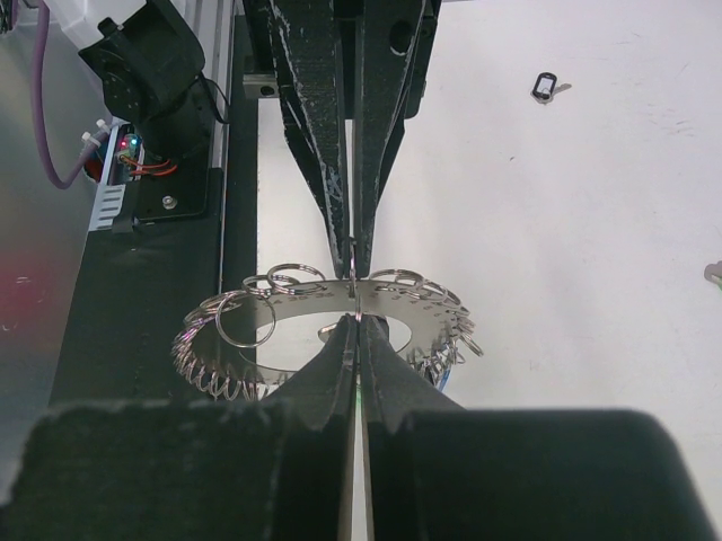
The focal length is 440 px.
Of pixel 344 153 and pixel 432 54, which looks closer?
pixel 344 153

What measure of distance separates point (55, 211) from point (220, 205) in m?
0.170

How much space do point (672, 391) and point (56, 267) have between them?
0.549m

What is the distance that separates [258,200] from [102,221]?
15.6 cm

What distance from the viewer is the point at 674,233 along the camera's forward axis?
1.372ft

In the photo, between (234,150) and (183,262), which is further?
(234,150)

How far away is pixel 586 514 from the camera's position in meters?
0.029

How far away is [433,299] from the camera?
0.595ft

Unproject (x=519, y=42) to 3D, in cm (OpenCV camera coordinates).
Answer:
(20.2, -30.0, 55.9)

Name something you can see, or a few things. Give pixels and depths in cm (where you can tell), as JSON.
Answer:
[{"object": "black key", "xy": [545, 86], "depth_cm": 51.2}, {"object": "flat silver band", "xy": [306, 301]}]

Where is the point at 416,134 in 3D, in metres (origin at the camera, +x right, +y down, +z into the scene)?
(0.060, -0.157, 0.485)

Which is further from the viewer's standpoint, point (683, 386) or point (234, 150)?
point (234, 150)

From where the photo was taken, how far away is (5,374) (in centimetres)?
36.2

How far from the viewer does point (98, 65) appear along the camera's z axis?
0.351 meters

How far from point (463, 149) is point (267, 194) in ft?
0.700

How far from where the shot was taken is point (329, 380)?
91mm

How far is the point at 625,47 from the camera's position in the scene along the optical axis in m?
0.550

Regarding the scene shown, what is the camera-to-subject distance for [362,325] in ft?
0.446
